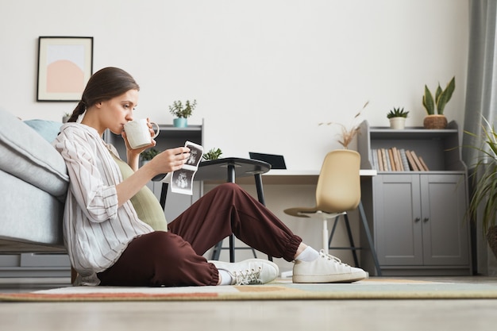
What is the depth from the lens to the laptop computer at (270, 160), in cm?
441.0
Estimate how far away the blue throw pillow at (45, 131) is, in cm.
259.6
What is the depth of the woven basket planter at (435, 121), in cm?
472.3
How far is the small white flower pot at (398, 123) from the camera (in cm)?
471.5
